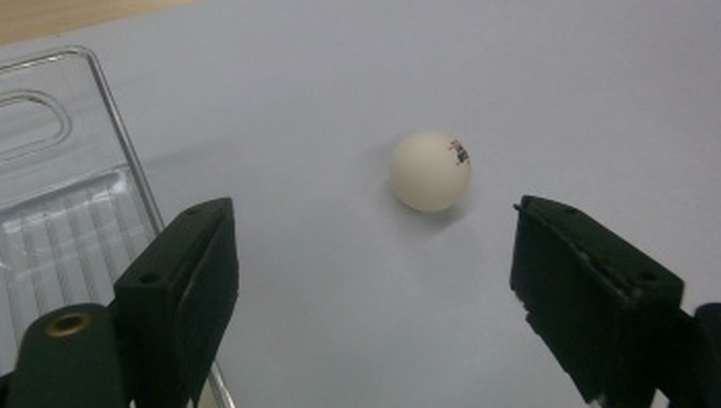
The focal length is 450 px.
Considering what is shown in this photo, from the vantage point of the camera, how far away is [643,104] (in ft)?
0.997

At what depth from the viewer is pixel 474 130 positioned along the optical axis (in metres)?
0.271

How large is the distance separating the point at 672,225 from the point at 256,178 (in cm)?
22.7

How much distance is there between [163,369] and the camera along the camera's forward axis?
67 millimetres

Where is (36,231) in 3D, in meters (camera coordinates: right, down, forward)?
(-0.152, 0.013, 0.199)

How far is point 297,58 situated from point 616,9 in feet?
0.852

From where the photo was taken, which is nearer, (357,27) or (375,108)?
(375,108)

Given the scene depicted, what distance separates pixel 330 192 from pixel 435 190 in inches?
2.20

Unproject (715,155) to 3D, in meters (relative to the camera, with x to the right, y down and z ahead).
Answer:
(0.218, -0.030, 0.287)

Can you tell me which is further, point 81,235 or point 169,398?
point 81,235

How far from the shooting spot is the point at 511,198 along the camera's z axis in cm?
24.8

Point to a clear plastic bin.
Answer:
(21, 223)

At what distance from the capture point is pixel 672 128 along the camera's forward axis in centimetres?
29.5

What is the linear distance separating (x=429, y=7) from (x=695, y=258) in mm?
230

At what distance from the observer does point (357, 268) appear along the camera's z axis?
214 mm

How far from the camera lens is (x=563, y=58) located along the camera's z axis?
0.319m

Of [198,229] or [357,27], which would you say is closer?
[198,229]

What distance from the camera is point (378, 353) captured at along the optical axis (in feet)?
0.637
